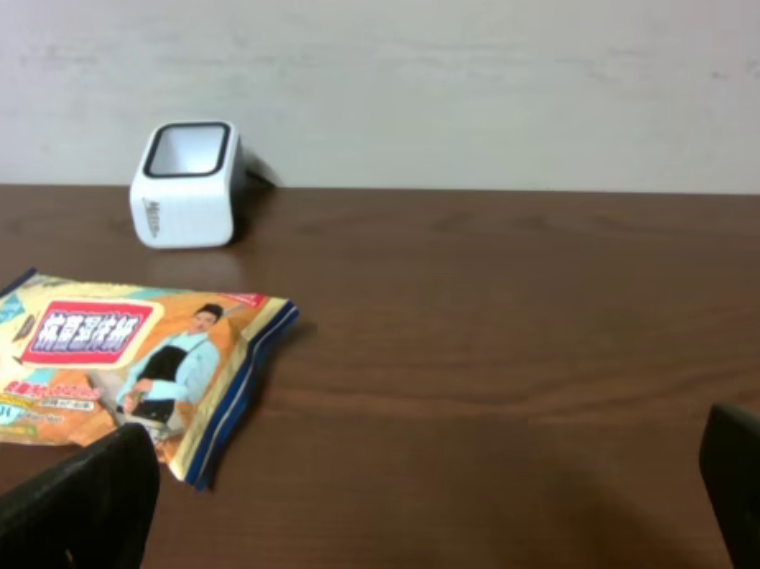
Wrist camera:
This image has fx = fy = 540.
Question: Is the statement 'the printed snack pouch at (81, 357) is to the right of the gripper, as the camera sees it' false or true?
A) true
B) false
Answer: B

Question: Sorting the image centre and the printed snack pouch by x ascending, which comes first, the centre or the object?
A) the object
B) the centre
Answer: A

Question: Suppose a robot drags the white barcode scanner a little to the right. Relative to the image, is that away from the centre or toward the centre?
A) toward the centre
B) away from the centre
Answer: A

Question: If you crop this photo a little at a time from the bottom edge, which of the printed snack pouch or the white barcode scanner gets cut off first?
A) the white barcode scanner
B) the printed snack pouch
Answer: B

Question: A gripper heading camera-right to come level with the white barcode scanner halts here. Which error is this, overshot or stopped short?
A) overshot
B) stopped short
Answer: A

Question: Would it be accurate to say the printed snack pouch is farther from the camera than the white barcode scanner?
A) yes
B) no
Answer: B

